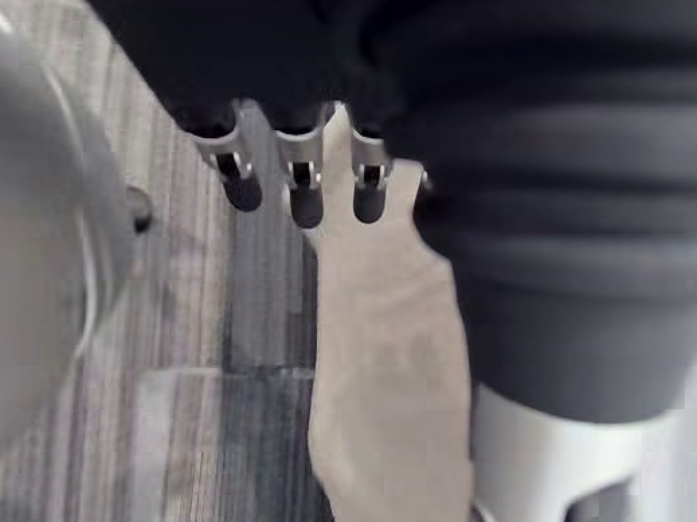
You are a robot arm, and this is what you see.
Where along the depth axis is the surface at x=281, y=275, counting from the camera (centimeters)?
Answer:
around 56.3cm
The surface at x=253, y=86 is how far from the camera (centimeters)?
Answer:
around 8.3cm
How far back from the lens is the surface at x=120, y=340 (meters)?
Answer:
around 0.479m
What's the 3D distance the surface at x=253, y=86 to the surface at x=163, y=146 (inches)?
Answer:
around 20.7in
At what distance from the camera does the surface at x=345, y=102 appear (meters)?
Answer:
around 0.078m
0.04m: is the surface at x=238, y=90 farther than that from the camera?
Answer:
yes
